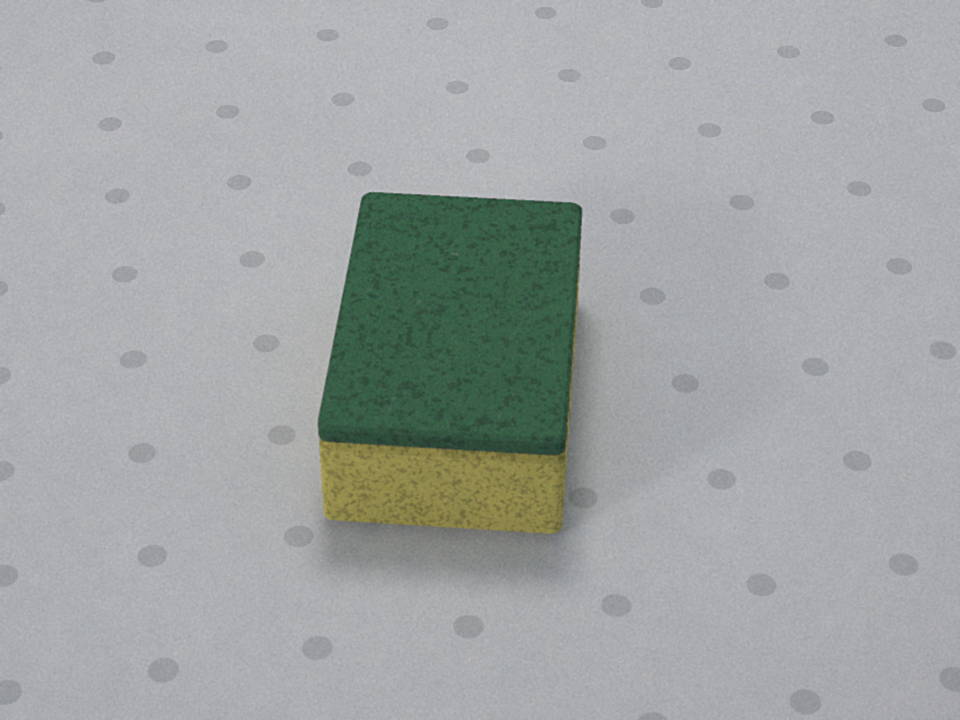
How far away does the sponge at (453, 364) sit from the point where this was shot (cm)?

The camera is 51.7 centimetres from the sponge at (453, 364).

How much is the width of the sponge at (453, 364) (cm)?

6.0 centimetres

